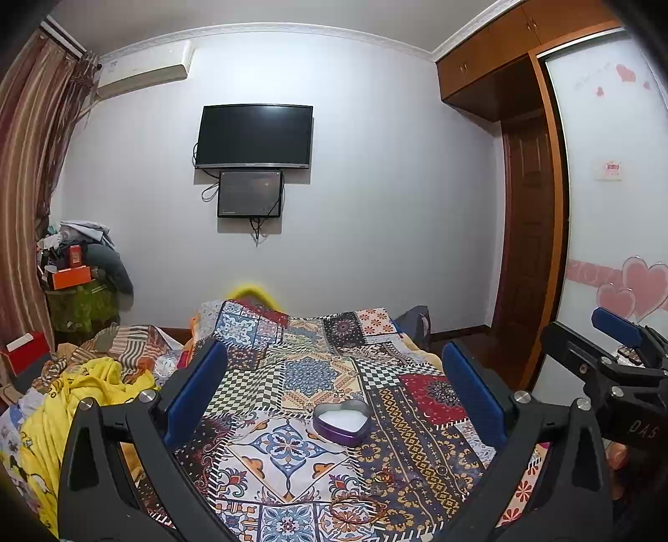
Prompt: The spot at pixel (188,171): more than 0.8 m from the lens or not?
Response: Yes.

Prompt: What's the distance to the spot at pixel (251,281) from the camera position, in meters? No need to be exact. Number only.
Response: 1.6

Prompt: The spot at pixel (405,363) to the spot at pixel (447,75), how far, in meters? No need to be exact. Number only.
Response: 2.1

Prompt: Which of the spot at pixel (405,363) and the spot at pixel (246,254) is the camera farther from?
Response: spot at pixel (246,254)

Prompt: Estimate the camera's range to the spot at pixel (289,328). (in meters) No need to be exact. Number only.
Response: 0.9

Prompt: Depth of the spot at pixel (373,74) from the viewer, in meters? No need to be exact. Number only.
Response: 1.5

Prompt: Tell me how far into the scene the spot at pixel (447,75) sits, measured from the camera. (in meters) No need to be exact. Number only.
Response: 1.5

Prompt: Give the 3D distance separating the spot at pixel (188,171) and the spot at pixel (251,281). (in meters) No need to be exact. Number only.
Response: 0.8

